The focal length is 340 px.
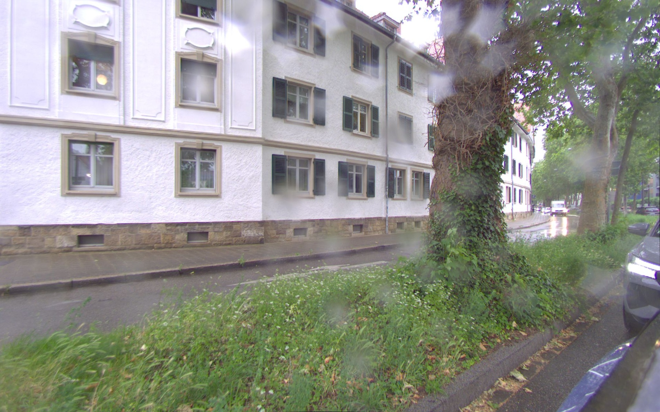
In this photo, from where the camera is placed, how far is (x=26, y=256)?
9617 millimetres

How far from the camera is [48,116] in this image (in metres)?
10.2

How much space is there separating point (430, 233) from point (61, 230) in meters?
10.8

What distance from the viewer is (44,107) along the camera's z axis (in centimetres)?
1015

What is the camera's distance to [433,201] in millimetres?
5070

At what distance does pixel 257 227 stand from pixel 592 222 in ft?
35.6

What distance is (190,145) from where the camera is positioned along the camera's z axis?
11798 mm

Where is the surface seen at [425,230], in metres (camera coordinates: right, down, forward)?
(1.48, 0.41, 5.08)

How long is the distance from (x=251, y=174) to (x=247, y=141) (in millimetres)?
1166

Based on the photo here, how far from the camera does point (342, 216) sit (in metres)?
15.6

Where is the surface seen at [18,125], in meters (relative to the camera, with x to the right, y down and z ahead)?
(-8.91, -2.12, 9.88)

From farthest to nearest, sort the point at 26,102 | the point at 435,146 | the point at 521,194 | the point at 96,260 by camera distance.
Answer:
the point at 521,194 → the point at 26,102 → the point at 96,260 → the point at 435,146

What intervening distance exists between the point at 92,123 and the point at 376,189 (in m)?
12.0

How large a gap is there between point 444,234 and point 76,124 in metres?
11.2

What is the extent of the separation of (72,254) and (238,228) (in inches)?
194

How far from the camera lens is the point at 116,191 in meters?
10.9

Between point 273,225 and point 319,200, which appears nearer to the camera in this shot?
point 273,225

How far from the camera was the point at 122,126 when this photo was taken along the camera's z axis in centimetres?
1090

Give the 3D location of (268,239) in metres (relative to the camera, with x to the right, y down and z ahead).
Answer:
(-2.19, 1.37, 13.17)

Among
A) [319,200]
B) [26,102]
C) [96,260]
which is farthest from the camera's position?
[319,200]

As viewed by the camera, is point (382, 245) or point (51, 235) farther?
point (382, 245)

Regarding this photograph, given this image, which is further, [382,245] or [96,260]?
[382,245]

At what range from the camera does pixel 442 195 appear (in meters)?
4.94
